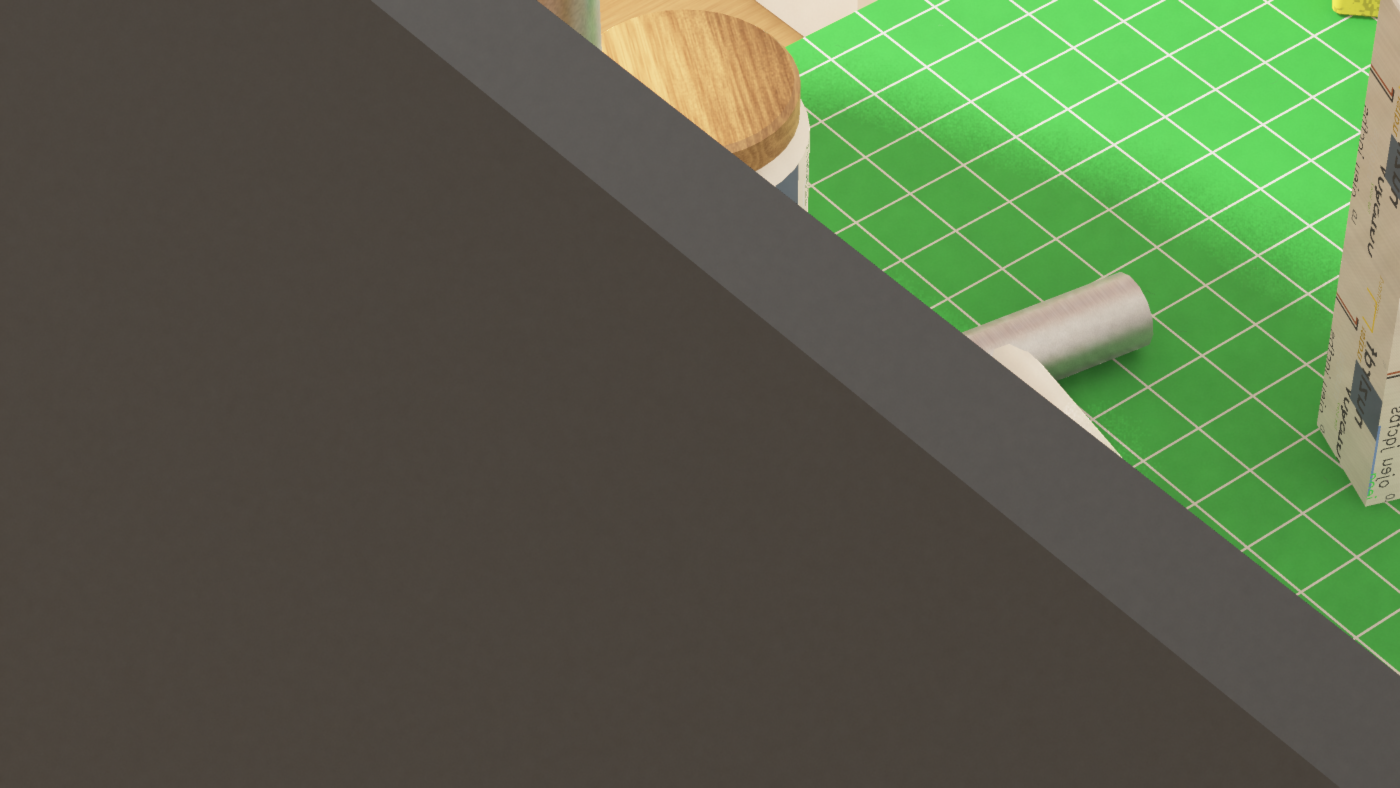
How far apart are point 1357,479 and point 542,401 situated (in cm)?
69.5

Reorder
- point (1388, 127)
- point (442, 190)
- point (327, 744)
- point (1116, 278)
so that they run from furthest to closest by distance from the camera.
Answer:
point (1116, 278) → point (1388, 127) → point (327, 744) → point (442, 190)

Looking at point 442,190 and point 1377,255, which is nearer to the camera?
point 442,190

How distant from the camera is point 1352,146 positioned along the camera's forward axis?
1424 mm

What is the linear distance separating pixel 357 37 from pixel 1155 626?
179 millimetres

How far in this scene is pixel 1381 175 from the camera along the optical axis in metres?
1.225

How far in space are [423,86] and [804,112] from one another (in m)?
0.625

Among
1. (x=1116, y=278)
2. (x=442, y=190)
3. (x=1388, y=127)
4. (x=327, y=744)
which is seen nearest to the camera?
(x=442, y=190)

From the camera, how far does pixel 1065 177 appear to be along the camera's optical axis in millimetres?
1413

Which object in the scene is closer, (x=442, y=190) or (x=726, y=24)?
(x=442, y=190)

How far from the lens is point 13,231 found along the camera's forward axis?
802 millimetres

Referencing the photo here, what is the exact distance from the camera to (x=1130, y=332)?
4.367ft

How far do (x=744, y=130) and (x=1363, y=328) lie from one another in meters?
0.212

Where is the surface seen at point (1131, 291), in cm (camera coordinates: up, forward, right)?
(3.4, 133.2, 14.4)

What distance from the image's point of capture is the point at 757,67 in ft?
4.045

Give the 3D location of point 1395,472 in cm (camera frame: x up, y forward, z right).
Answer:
(-2.5, 128.9, 22.4)

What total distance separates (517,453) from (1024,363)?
2.168ft

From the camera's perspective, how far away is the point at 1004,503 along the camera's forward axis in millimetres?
549

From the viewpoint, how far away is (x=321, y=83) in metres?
0.656

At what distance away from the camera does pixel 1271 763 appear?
523mm

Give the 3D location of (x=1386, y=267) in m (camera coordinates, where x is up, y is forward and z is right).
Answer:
(0.039, 1.236, 0.212)

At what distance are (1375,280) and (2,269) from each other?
55.7 cm
